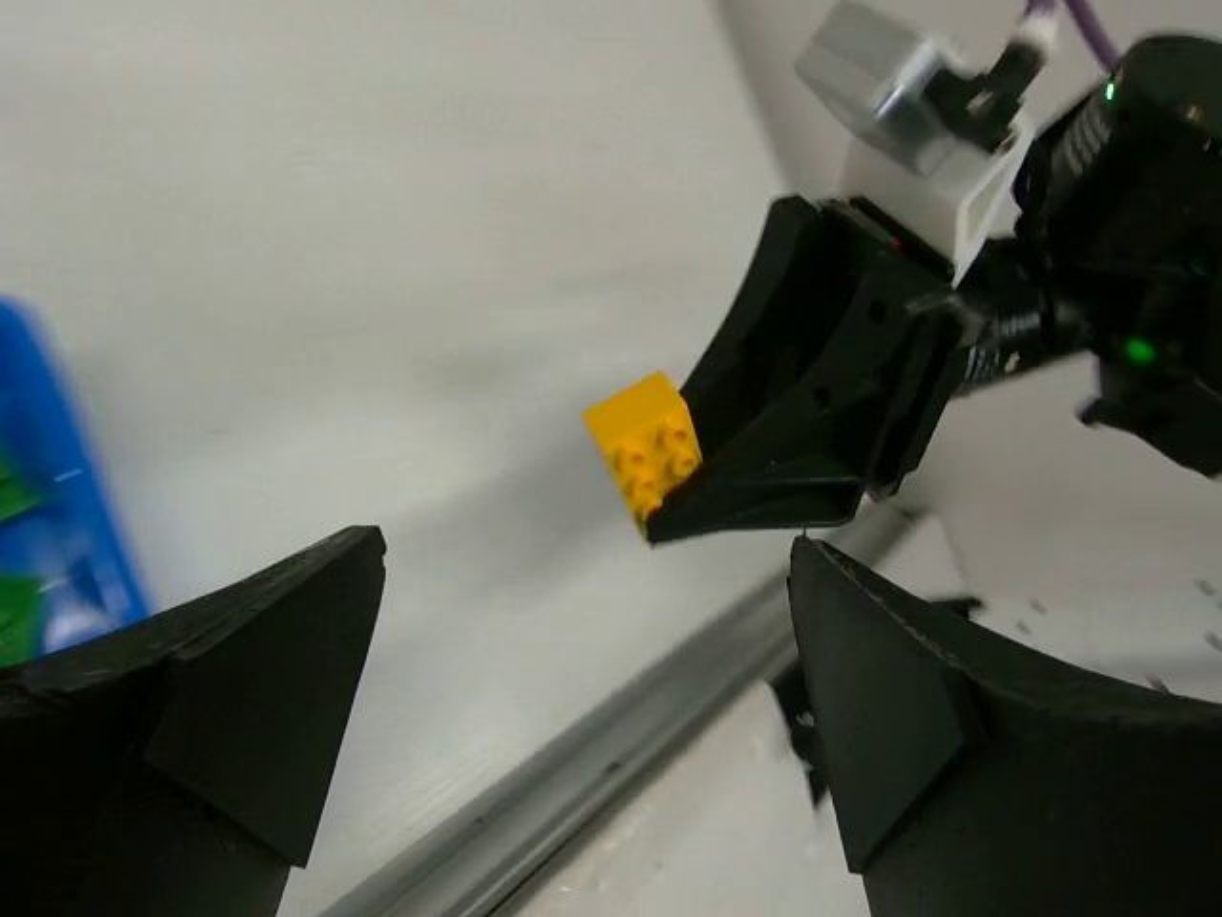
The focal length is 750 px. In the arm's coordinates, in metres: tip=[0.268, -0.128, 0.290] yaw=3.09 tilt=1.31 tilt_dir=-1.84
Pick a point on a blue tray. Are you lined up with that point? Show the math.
Blue tray: pixel (73, 583)
Going straight down, the gripper lands at: (217, 653)
Error right in the image ≈ -0.065 m
Error up in the image ≈ 0.021 m
Image right, in the arm's axes = (cos(yaw), sin(yaw)) = (cos(3.09), sin(3.09)) = (-0.999, 0.052)
Image up, in the arm's axes = (-sin(yaw), cos(yaw)) = (-0.052, -0.999)
Move = error right × image right + error up × image up = -0.065 × (-0.999, 0.052) + 0.021 × (-0.052, -0.999) = (0.064, -0.024) m
New position = tip + move = (0.268, -0.128) + (0.064, -0.024) = (0.332, -0.152) m
Distance to move = √(0.064² + (-0.024)²) = 0.068 m
Lined up (within 0.02 m)? 0.068 ≥ 0.02, so no
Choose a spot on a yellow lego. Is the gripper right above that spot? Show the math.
Yellow lego: pixel (642, 430)
Going straight down, the gripper lands at: (217, 653)
Error right in the image ≈ 0.064 m
Error up in the image ≈ 0.059 m
Image right, in the arm's axes = (cos(yaw), sin(yaw)) = (cos(3.09), sin(3.09)) = (-0.999, 0.052)
Image up, in the arm's axes = (-sin(yaw), cos(yaw)) = (-0.052, -0.999)
Move = error right × image right + error up × image up = 0.064 × (-0.999, 0.052) + 0.059 × (-0.052, -0.999) = (-0.067, -0.056) m
New position = tip + move = (0.268, -0.128) + (-0.067, -0.056) = (0.201, -0.184) m
Distance to move = √((-0.067)² + (-0.056)²) = 0.087 m
Lined up (within 0.02 m)? 0.087 ≥ 0.02, so no
